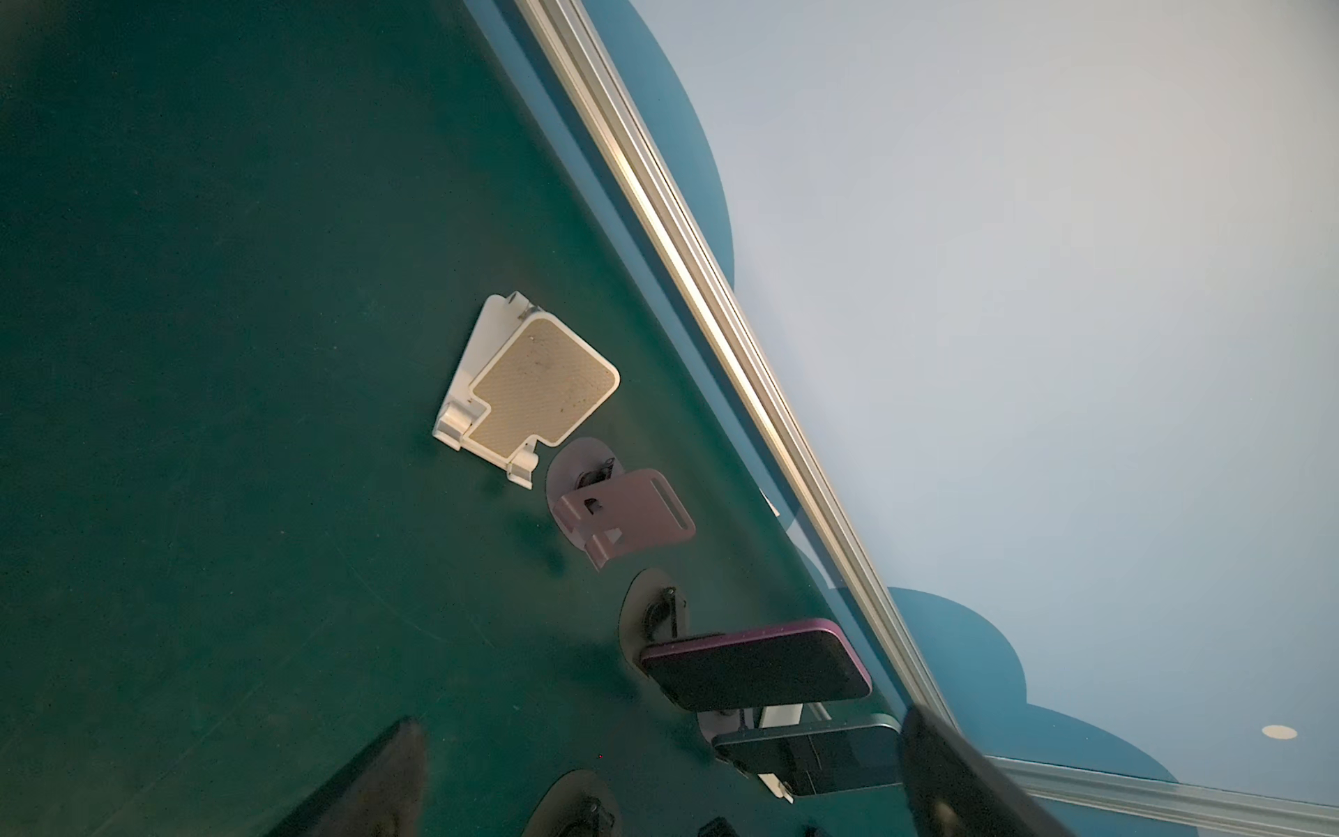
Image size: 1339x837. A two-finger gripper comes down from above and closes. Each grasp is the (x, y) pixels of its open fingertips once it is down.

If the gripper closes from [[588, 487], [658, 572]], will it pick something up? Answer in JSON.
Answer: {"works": false, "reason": "misses"}

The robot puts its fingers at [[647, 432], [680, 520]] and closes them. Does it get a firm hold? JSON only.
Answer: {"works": false, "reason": "misses"}

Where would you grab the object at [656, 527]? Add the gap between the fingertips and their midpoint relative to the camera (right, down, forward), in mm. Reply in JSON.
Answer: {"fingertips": [[603, 456], [670, 559]], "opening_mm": 83, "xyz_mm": [-14, 28, 306]}

